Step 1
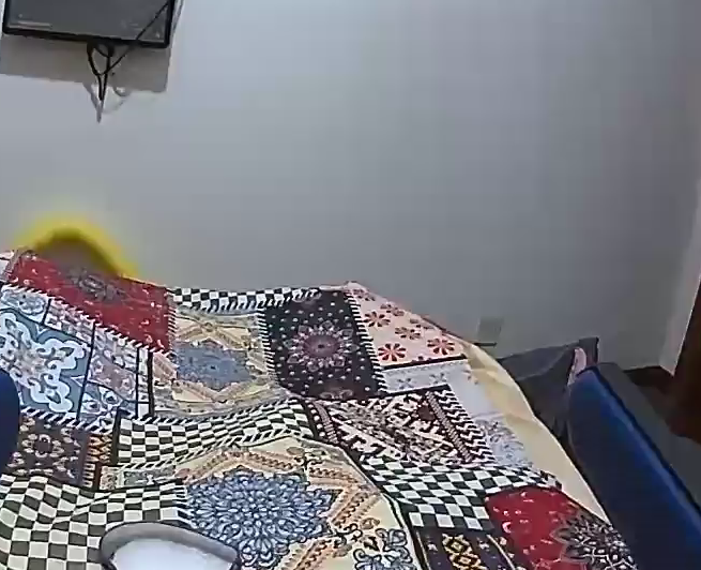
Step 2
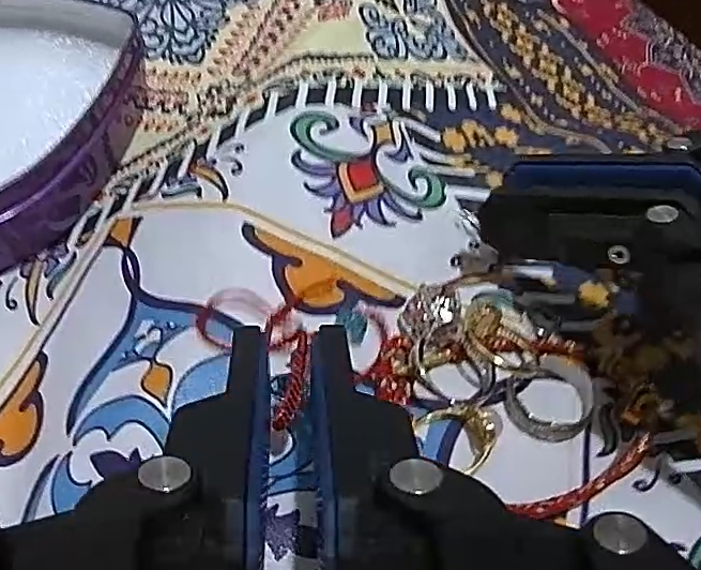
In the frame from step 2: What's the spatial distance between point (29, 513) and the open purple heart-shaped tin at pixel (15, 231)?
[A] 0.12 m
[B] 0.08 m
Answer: B
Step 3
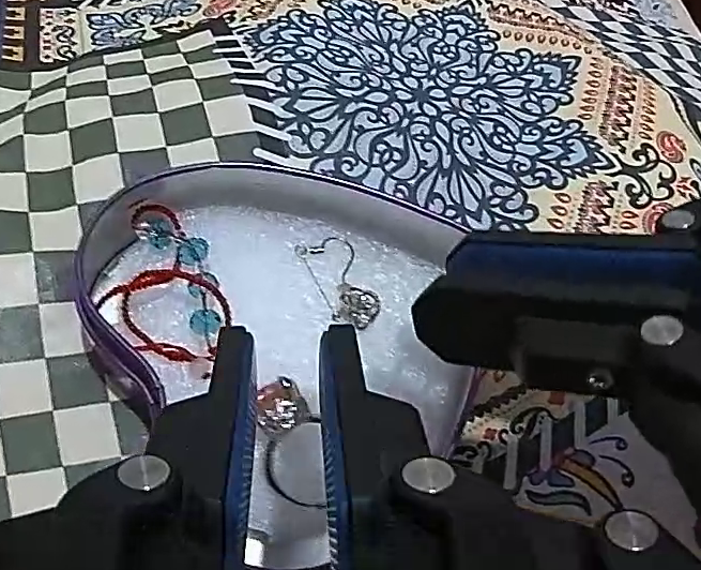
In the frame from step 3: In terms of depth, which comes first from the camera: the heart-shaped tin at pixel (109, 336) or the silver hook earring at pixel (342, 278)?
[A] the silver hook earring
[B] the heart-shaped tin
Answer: B
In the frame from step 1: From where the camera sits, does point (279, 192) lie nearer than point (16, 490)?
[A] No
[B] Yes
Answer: A
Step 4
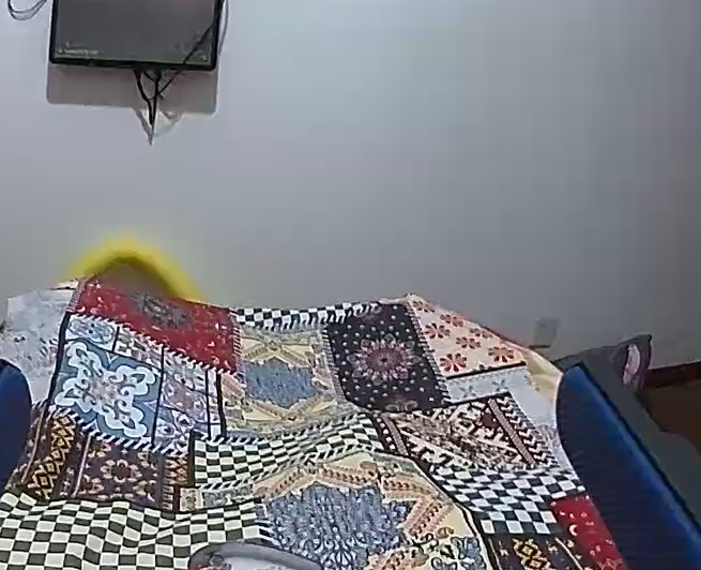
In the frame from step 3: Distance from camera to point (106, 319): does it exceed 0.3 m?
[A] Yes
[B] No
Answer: B
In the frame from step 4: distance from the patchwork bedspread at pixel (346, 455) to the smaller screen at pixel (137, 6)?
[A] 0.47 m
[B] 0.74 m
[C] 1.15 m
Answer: C
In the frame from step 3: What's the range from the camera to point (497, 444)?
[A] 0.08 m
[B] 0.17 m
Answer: B
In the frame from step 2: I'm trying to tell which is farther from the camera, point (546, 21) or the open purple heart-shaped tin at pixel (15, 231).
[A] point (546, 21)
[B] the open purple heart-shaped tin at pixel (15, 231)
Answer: A
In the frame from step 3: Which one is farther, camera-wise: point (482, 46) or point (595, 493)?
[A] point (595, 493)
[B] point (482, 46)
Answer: B
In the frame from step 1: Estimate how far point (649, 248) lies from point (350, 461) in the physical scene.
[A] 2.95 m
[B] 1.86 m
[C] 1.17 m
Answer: B
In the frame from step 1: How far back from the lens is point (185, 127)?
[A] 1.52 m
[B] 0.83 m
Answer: A
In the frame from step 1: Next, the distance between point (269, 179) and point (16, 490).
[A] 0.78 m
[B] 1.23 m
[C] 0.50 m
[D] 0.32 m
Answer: B
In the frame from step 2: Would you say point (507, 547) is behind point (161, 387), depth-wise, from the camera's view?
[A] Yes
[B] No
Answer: B
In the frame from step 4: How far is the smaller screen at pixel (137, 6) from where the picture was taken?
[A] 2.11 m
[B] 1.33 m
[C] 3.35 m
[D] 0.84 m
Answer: B
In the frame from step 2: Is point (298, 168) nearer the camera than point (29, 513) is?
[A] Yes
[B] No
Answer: B
